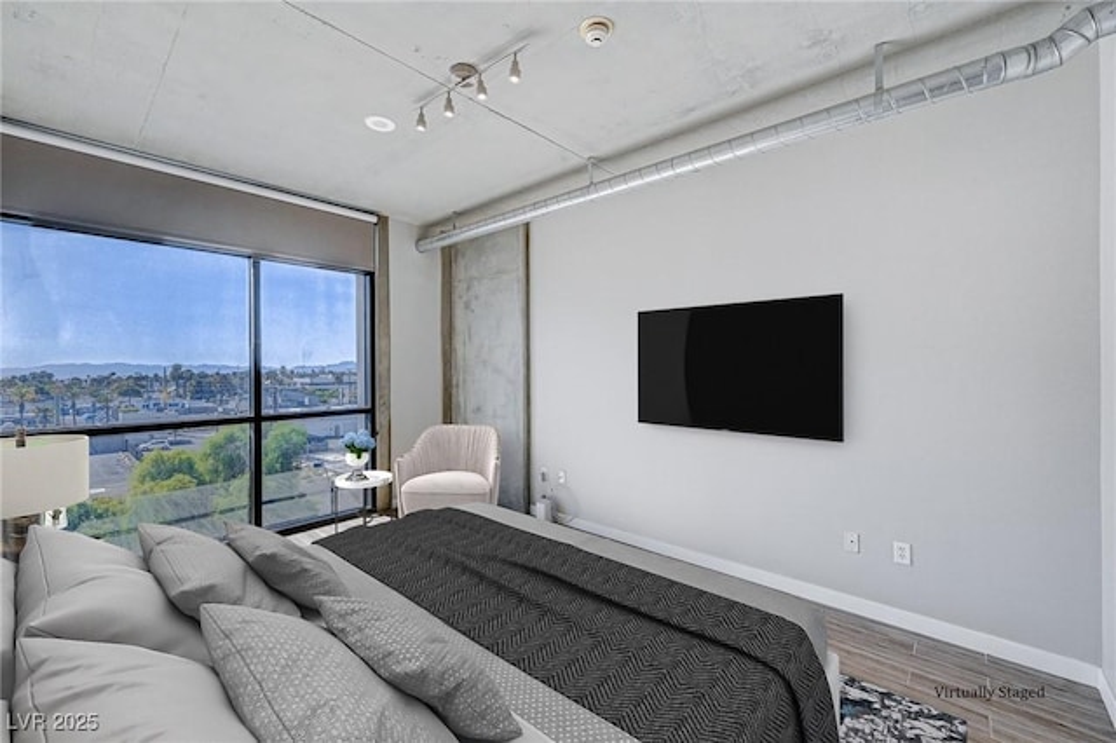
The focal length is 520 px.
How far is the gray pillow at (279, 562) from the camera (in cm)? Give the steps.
Opposite edges: (230, 525), (343, 597)
Real size ≈ 41.1 cm
Size in the image = √((343 - 230)² + (597 - 525)²) = 134 px
Depth = focal length · real size / size in the image = 520 · 41.1 / 134 = 159.5 cm
